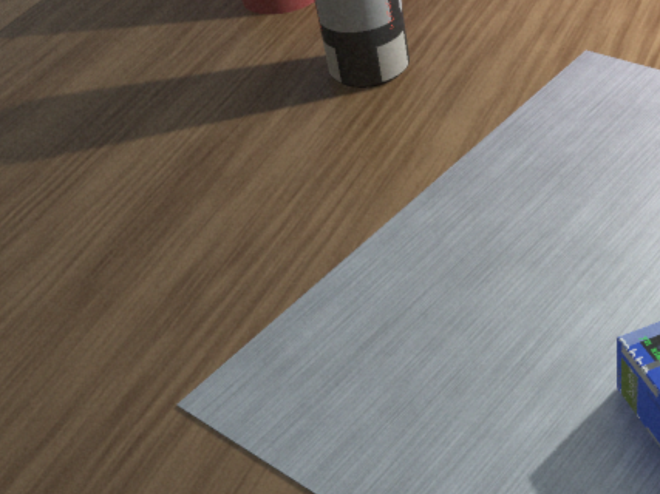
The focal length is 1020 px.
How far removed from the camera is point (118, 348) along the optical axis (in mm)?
626

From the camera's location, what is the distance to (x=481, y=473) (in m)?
0.505

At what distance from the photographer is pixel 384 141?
2.442 feet

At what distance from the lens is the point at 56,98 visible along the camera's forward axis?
2.868 feet

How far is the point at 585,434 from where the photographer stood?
0.510 m

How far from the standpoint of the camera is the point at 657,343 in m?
0.495

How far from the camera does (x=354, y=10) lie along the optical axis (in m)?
0.758

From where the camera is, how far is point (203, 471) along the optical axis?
1.777 ft

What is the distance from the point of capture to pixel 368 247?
654 mm
